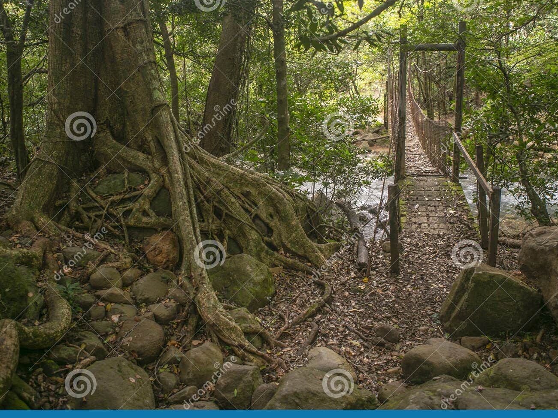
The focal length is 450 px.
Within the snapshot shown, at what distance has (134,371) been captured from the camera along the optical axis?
10.4ft

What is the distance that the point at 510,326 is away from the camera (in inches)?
156

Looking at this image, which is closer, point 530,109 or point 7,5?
point 530,109

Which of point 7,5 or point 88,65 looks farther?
point 7,5

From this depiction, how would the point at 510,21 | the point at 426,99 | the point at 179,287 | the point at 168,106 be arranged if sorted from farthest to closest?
the point at 426,99
the point at 510,21
the point at 168,106
the point at 179,287

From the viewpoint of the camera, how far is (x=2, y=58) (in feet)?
22.5

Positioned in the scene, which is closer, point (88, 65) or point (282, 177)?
point (88, 65)

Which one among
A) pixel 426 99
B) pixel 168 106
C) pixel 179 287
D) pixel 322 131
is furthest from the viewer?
pixel 426 99

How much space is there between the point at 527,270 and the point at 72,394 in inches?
153

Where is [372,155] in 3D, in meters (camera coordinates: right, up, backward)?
(2.61, 1.48, -12.58)

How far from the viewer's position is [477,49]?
6300 millimetres

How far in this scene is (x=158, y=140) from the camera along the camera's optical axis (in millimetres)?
4798

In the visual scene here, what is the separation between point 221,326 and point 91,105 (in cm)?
286

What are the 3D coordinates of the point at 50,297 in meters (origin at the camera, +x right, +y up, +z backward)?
(-1.74, -0.67, -3.43)

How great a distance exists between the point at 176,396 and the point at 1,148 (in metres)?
5.10

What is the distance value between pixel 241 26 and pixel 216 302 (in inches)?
165

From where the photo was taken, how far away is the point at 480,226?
19.2 feet

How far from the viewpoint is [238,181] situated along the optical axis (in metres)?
5.07

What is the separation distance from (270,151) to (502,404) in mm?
5897

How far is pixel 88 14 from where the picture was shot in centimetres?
469

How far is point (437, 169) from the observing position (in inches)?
361

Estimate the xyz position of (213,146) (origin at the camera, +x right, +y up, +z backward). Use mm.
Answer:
(-991, 943, -6817)

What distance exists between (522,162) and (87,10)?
205 inches
